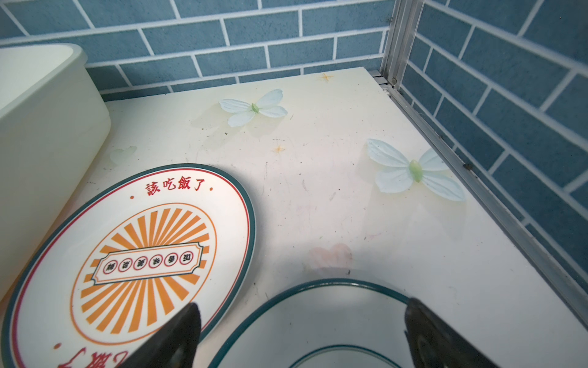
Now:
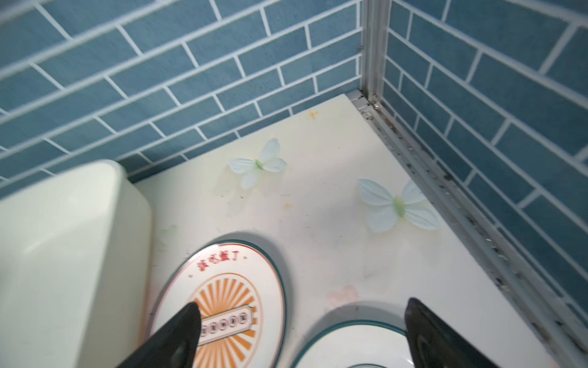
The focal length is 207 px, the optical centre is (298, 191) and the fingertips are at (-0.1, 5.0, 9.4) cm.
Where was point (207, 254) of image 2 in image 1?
[163, 177]
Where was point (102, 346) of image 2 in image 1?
out of view
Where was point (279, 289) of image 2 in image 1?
[247, 230]
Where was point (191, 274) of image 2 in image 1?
[134, 195]
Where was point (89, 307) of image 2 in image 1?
out of view
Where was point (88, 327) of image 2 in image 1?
out of view
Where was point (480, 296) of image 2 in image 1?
[518, 283]
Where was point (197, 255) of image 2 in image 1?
[149, 176]
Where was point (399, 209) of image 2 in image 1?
[416, 174]
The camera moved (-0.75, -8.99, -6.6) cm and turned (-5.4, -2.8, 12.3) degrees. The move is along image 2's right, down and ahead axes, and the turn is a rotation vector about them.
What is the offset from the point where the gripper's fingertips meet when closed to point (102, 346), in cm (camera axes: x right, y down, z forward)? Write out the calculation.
Match in image 1: out of view, so can't triangulate
Depth by eye ≈ 21.1 cm
Right of the camera ≈ -20.2 cm
Down from the camera ≈ 14.7 cm
From the fingertips = (right, down, depth) - fingertips = (-20.2, 14.7, 21.1) - (-0.1, 5.0, 9.4) = (-20.1, 9.7, 11.7) cm
Between the fingers? no
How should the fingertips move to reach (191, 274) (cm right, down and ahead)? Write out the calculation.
Match in image 1: (134, 195)
Lens distortion: small, but non-square pixels can throw off triangulation
Depth by eye ≈ 29.2 cm
Right of the camera ≈ -15.2 cm
Down from the camera ≈ 10.8 cm
From the fingertips = (right, down, depth) - fingertips = (-15.2, 10.8, 29.2) - (-0.1, 5.0, 9.4) = (-15.1, 5.8, 19.8) cm
Between the fingers? no
